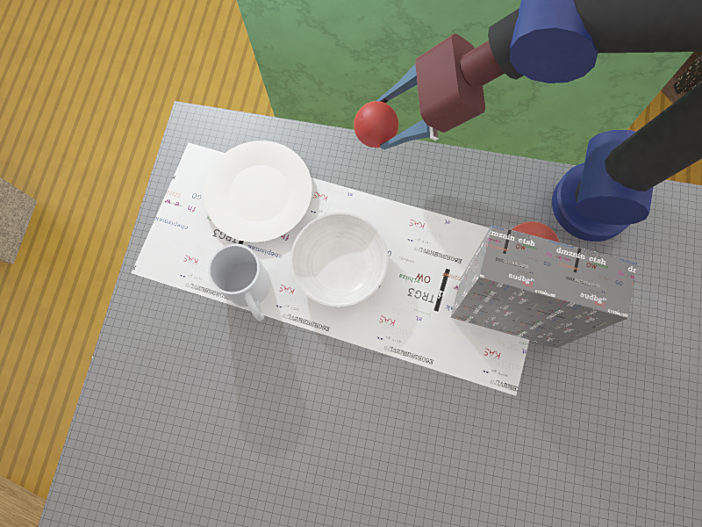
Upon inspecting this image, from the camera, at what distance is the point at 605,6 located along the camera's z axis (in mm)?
551

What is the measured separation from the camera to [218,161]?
906 mm

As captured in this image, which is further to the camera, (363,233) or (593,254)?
(363,233)

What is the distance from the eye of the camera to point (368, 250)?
86.1 centimetres

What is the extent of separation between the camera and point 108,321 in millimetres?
858

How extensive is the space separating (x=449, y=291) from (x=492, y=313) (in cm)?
12.0

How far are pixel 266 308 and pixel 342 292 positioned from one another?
11.9 cm

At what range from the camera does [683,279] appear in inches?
32.99

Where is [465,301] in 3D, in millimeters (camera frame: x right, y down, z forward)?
(147, 49, 721)

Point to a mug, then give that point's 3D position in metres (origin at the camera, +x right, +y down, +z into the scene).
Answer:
(238,275), at (-0.174, 0.018, 0.864)

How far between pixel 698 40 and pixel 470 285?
1.074 feet

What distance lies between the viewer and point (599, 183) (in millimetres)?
744

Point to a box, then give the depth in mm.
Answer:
(542, 288), 601 mm

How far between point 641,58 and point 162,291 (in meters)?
1.000

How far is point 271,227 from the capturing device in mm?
876

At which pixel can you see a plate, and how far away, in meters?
[257, 191], 0.902 meters

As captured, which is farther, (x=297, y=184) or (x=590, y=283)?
(x=297, y=184)

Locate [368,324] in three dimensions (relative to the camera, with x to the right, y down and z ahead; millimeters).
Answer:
(27, 91, 839)

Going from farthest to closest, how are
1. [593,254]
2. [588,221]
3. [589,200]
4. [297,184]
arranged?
[297,184]
[588,221]
[589,200]
[593,254]

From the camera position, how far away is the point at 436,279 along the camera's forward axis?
0.854 meters

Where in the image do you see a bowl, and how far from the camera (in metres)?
(339, 259), 0.865 metres
